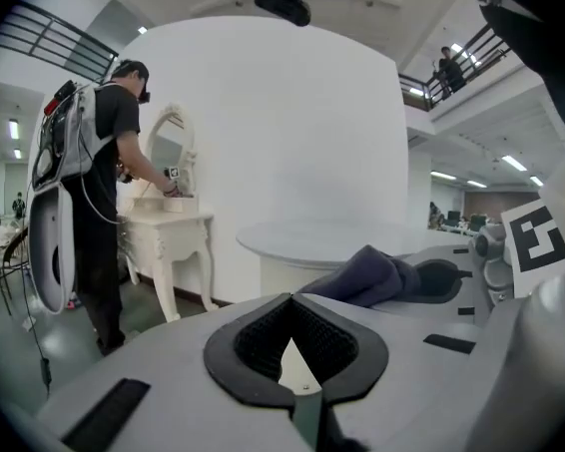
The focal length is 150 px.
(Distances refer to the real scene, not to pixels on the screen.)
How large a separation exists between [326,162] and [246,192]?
0.504m

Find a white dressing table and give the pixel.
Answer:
[170, 227]

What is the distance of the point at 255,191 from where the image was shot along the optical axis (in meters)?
0.871

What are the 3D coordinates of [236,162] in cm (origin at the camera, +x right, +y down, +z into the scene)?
(-28.3, -38.7, 85.3)

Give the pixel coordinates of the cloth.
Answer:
[367, 275]

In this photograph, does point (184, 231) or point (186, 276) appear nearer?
point (184, 231)

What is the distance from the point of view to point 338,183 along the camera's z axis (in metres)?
0.813

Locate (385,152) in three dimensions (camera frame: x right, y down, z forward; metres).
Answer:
(0.625, -0.445, 0.746)

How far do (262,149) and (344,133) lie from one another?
49.9cm

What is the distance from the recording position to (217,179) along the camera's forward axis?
88.3 centimetres

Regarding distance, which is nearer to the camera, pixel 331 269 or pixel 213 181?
pixel 331 269

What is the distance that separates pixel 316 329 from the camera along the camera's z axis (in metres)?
0.079

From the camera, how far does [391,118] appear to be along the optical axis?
69.9 centimetres

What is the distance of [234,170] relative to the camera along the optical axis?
86.3 centimetres

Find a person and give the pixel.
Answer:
[99, 176]

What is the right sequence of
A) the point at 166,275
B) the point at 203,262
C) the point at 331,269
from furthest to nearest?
the point at 203,262 > the point at 166,275 > the point at 331,269

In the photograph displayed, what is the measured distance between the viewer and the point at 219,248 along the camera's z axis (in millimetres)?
957

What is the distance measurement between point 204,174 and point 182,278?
79.1cm

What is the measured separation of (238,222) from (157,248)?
474 millimetres

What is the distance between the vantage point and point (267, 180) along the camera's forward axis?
85.2 centimetres
